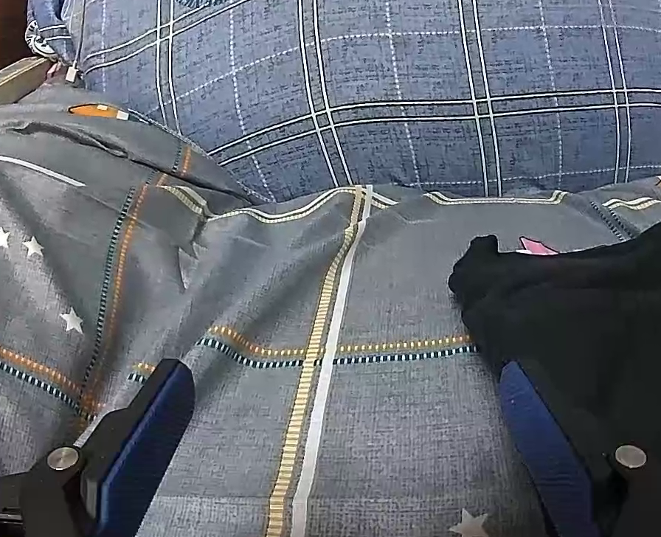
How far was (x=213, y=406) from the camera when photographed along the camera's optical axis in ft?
0.78

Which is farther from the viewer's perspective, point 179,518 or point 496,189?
point 496,189

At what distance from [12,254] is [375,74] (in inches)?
13.56

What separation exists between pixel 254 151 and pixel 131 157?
4.90 inches

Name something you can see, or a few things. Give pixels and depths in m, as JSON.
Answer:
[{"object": "grey bedsheet", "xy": [220, 457], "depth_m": 0.210}]

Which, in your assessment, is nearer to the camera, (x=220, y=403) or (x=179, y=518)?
(x=179, y=518)

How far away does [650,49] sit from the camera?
0.35 meters

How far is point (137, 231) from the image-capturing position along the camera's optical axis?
0.33m

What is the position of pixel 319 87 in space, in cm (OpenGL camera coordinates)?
(-1.1, 17.2, -41.1)

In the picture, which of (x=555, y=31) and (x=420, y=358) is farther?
(x=555, y=31)

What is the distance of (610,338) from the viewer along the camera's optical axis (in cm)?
16.1

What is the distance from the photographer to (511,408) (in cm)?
10.4

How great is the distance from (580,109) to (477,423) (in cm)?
34.7

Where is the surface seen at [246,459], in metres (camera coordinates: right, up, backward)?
(-0.041, -0.094, -0.207)

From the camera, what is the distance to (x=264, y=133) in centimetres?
43.3

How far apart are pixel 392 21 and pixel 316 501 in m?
0.40

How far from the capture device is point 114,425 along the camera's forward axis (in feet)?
0.27

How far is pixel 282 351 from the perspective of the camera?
0.27 meters
